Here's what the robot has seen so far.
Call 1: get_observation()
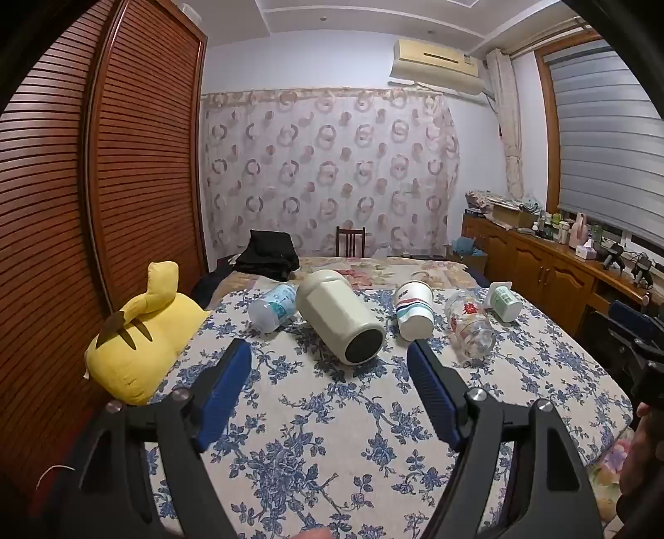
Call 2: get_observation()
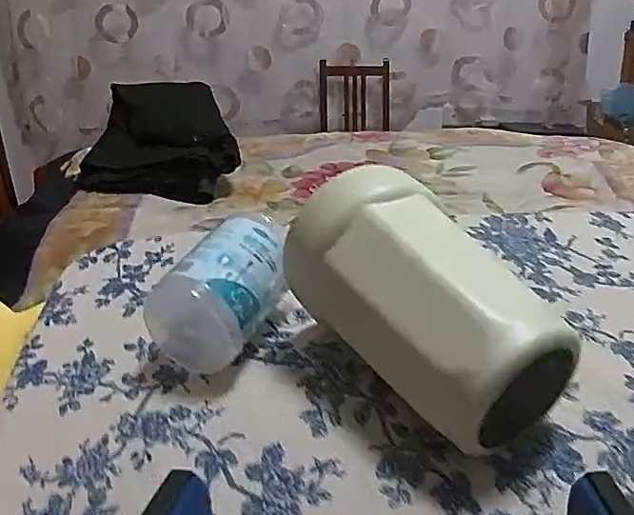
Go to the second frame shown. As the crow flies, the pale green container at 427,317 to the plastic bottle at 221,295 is 104 mm.
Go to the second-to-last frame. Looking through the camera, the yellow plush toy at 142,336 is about 487 mm away.
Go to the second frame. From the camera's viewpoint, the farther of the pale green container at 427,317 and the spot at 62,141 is the spot at 62,141.
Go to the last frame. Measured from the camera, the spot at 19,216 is 1008 mm away.
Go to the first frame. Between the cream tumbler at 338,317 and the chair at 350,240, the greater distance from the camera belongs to the chair.
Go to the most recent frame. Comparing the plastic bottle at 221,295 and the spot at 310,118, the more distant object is the spot at 310,118.
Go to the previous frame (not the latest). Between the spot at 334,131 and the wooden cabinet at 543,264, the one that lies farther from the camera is the spot at 334,131.
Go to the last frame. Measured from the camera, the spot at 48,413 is 275 mm away.
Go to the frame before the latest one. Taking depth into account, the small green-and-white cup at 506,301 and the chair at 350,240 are 1888 mm apart.
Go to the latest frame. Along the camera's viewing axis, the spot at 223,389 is 288 mm out.
